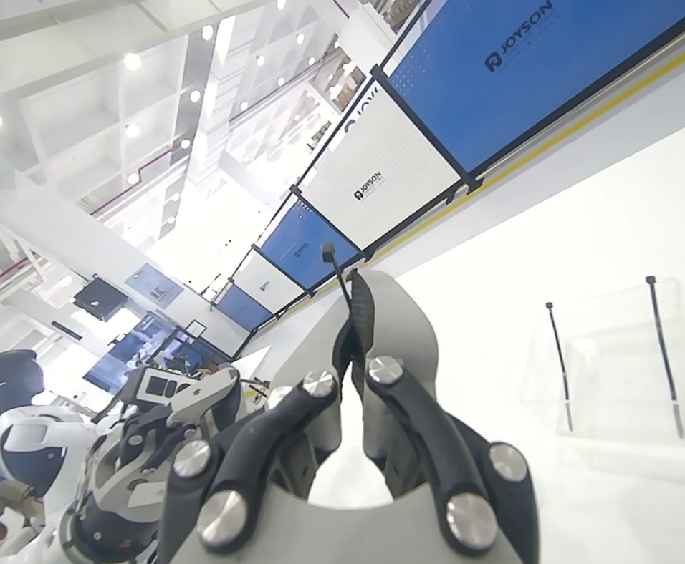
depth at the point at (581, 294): 30.1 cm
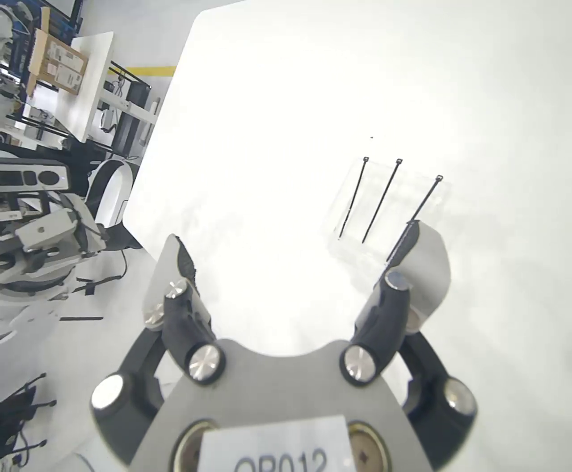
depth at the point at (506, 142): 19.3 cm
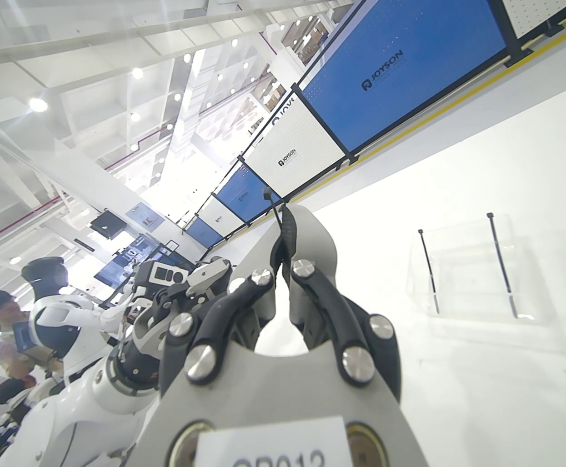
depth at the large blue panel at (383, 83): 183.8 cm
